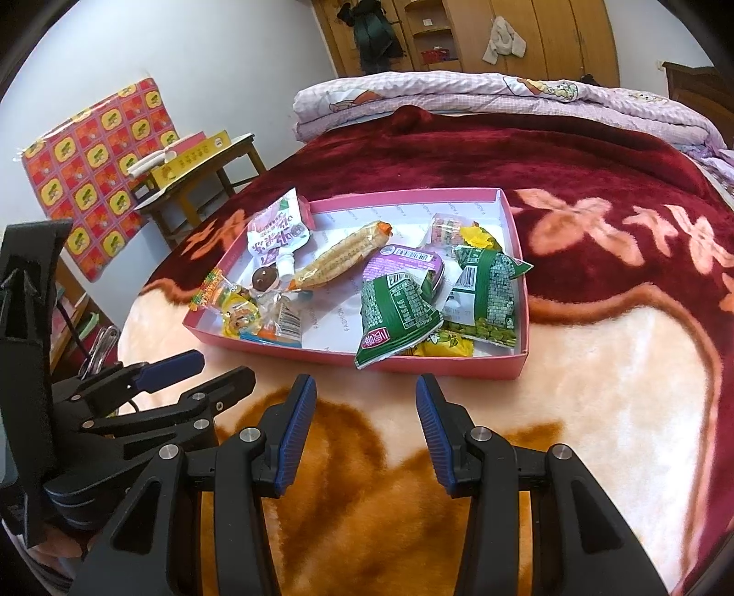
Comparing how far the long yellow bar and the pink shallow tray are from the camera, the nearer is the pink shallow tray.
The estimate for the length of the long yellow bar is 9.1cm.
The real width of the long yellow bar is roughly 2.2cm.
